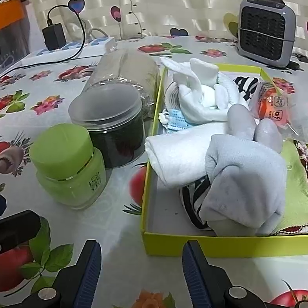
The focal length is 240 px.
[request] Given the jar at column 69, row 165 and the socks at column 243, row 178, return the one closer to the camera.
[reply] the socks
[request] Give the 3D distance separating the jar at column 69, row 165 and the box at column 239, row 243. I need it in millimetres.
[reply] approx. 132 millimetres
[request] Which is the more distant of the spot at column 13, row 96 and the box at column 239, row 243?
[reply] the spot at column 13, row 96
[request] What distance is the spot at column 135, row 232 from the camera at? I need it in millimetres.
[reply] approx. 183 millimetres
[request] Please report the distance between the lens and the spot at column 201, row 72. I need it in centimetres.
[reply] approx. 19.3 centimetres
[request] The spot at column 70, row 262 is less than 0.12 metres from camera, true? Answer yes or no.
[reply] no
